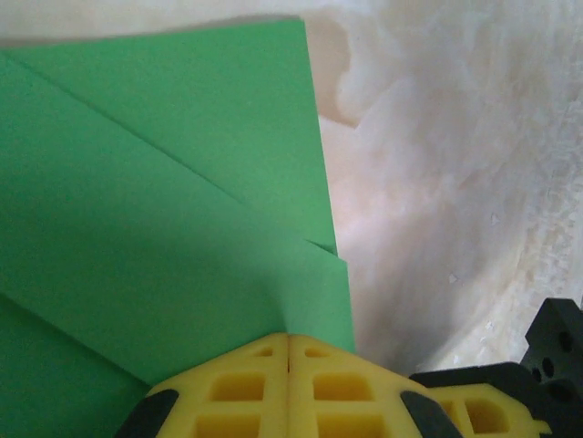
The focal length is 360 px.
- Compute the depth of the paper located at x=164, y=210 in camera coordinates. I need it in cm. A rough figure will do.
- approximately 7 cm
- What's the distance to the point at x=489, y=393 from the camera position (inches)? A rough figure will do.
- approximately 4 in
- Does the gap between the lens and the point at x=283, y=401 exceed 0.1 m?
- no
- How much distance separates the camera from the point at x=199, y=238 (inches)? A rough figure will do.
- approximately 3 in
